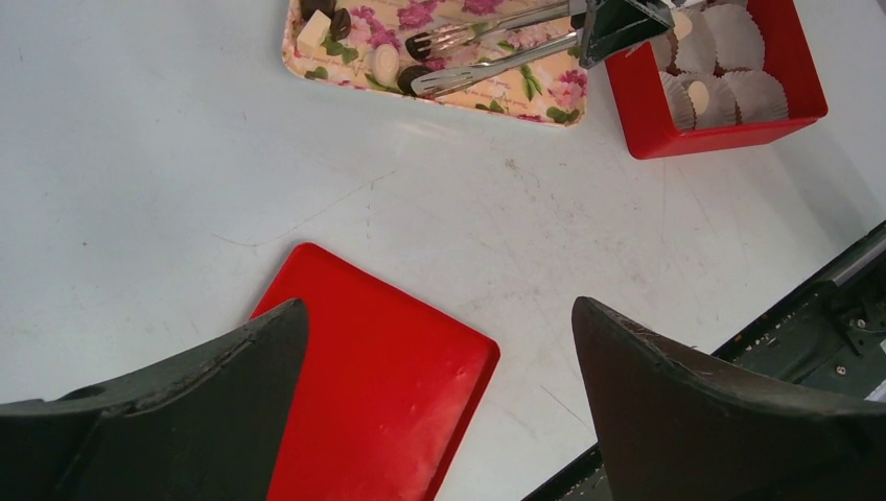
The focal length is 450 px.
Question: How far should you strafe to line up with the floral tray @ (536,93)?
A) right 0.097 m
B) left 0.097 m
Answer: A

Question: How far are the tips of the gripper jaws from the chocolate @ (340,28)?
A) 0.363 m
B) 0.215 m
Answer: A

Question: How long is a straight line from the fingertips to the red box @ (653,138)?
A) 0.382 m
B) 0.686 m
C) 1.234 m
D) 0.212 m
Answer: A

